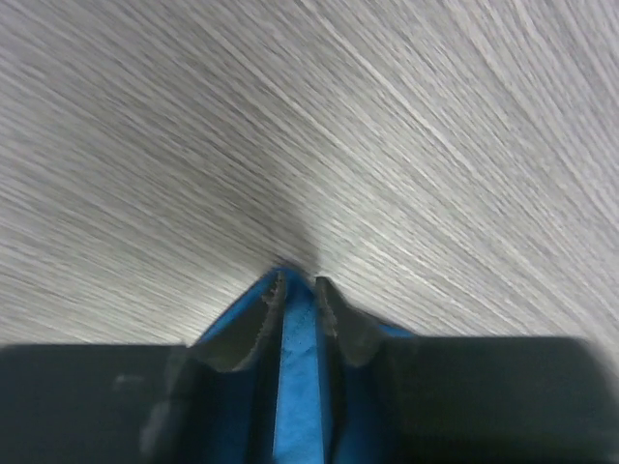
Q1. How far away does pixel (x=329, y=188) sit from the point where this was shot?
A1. 14.1 cm

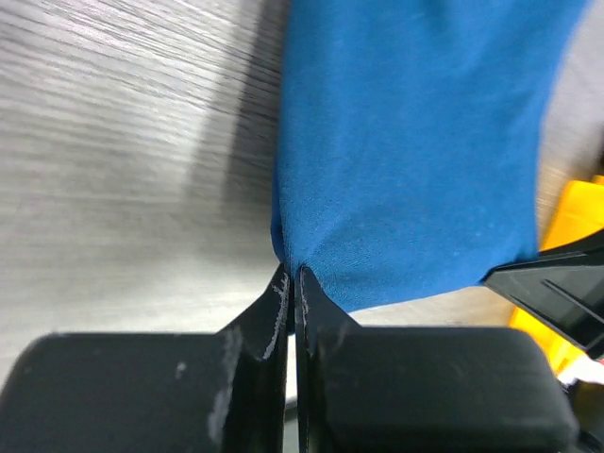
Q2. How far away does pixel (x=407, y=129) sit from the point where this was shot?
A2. 19.4 cm

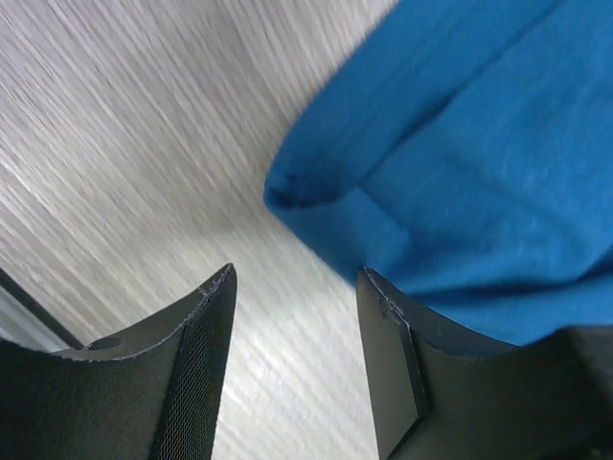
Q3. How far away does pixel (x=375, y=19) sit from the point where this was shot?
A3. 14.8 cm

